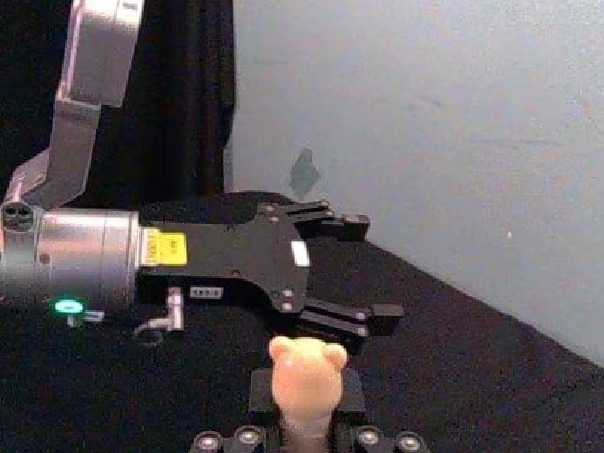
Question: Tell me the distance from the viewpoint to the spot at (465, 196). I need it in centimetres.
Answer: About 59.2cm.

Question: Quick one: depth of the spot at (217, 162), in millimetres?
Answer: 983mm, roughly.

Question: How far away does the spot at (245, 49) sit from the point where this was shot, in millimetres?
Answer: It's about 893mm away.

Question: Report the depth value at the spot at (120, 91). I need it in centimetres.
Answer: 23.2cm.

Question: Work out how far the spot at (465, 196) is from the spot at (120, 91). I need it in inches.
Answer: approx 17.0in

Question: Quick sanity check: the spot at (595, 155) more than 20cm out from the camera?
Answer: yes

